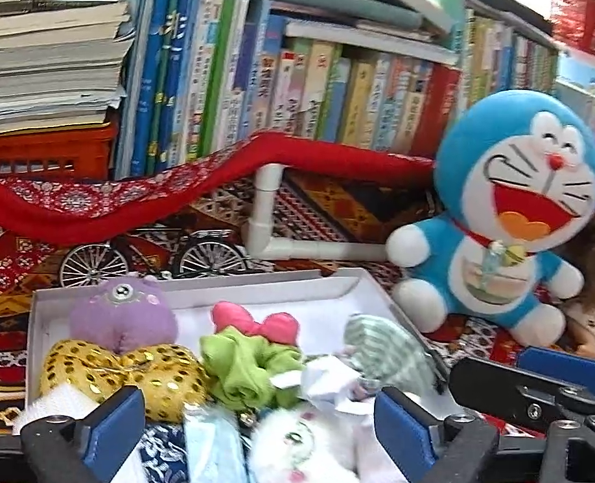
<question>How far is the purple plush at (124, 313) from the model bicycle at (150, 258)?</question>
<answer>10.4 cm</answer>
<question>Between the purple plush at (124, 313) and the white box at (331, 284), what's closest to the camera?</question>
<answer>the purple plush</answer>
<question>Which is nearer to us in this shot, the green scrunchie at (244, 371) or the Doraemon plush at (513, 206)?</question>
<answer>the green scrunchie</answer>
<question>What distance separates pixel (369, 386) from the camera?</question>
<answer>30.7 cm</answer>
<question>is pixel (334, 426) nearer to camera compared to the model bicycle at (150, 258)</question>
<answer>yes</answer>
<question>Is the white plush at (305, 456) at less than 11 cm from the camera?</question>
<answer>no</answer>
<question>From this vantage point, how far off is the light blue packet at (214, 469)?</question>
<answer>23.9 cm</answer>
